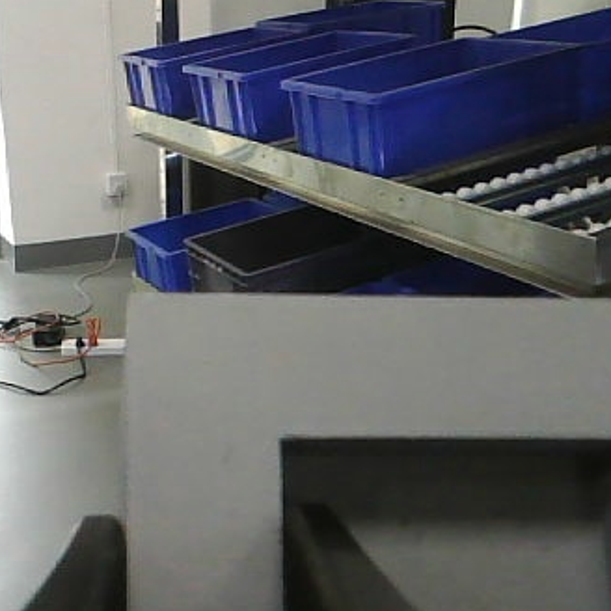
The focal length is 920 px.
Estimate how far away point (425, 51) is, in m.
1.900
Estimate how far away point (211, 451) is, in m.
0.115
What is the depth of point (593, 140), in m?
1.743
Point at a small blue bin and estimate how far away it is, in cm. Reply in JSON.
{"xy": [410, 110], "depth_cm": 161.8}
